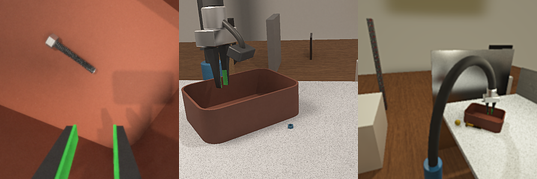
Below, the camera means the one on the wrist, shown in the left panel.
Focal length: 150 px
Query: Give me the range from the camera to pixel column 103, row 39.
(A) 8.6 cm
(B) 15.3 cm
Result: (B)
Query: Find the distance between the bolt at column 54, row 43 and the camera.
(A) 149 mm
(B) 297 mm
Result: (A)
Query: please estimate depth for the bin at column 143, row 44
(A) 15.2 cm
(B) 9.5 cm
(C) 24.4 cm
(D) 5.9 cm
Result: (A)
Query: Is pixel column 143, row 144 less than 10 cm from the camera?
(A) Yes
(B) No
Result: (B)
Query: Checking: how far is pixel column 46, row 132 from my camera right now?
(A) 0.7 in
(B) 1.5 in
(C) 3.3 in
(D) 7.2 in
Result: (D)
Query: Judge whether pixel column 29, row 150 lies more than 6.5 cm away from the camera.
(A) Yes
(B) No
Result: (A)
